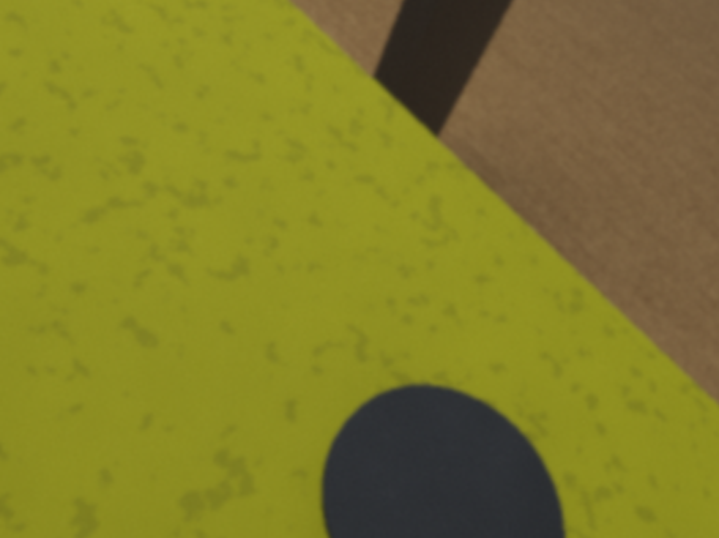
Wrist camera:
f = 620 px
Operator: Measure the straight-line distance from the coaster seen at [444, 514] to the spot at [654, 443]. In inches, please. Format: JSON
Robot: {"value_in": 4.9}
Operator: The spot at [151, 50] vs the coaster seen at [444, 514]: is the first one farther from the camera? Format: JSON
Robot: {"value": true}
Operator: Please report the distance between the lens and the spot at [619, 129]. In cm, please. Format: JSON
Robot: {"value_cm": 235.2}
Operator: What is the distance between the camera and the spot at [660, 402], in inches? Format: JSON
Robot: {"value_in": 11.9}
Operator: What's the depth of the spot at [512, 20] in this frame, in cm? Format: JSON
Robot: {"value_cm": 257.5}
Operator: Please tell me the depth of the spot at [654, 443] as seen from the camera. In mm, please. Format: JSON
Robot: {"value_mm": 284}
